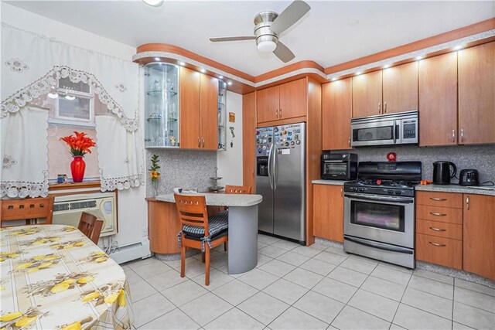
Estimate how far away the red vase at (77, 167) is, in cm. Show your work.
Endpoints: (77, 156), (77, 182)
Real size ~ 28.1 cm
Size in pixels = 182 - 156 = 26 px
Focal length ~ 230 px
Distance from the camera = focal length * real size / size in pixels = 230 * 28.1 / 26 = 248.6 cm
